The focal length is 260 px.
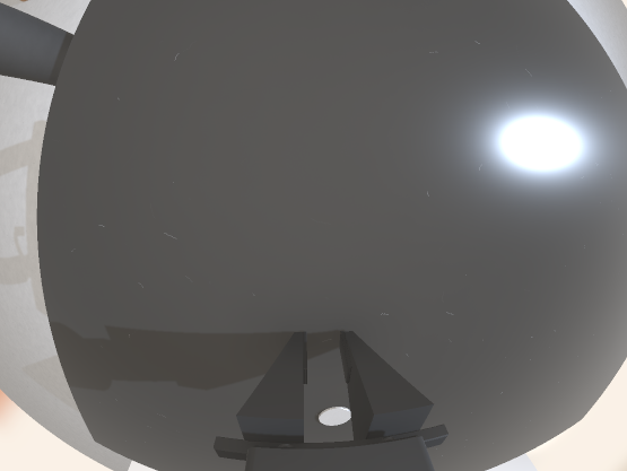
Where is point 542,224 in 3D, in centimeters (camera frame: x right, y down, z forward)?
(15.9, -0.6, 13.3)

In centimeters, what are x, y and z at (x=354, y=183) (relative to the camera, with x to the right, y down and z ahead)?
(1.9, -2.3, 11.6)

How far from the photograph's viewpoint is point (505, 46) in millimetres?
98

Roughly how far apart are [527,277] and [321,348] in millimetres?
153

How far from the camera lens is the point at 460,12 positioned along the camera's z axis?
92 mm

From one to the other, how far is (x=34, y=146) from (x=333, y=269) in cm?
183.2

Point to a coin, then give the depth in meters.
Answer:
(334, 416), 0.159 meters

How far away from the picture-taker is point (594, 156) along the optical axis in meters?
0.122

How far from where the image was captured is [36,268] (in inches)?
39.92

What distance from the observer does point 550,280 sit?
0.148 metres

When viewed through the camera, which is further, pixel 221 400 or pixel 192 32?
pixel 221 400

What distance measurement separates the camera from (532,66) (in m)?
0.101

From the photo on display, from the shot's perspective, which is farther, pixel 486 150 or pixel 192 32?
pixel 486 150

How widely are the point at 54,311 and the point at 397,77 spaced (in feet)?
0.893

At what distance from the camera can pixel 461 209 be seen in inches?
4.88

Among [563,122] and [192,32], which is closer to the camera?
[192,32]

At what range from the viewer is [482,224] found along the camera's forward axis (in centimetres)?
12.8

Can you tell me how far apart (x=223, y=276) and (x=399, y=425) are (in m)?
0.103
